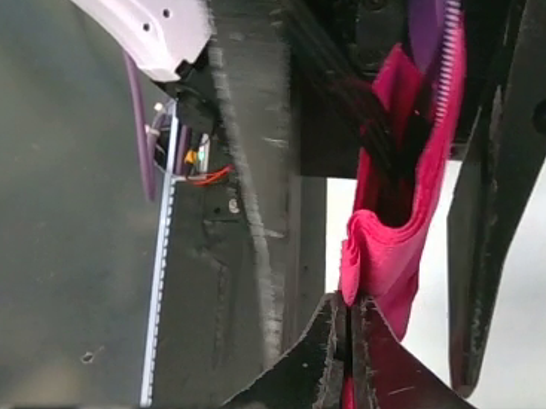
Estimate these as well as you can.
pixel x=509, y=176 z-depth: 5.8 inches.
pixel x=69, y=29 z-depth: 29.0 inches.
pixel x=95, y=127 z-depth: 26.4 inches.
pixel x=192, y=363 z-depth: 21.1 inches.
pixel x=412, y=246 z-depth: 5.1 inches.
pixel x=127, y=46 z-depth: 18.2 inches.
